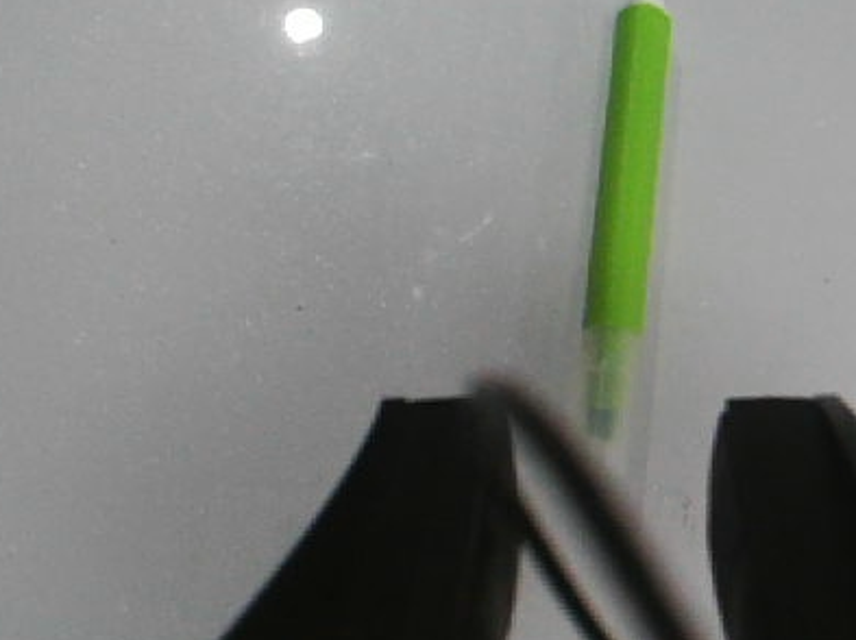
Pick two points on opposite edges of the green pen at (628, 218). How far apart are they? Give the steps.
Actual size ≈ 1.5 cm
Edge pixels: (595, 215), (653, 221)
Apparent size = √((653 − 595)² + (221 − 215)²) = 58 px
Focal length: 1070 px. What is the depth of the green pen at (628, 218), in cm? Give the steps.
Distance = focal length × actual size / apparent size = 1070 × 1.5 / 58 = 27.7 cm
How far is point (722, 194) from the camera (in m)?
0.29
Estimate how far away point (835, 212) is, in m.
0.29
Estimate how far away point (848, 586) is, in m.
0.08
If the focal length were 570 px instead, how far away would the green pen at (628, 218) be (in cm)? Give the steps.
Distance = focal length × actual size / apparent size = 570 × 1.5 / 58 = 14.7 cm
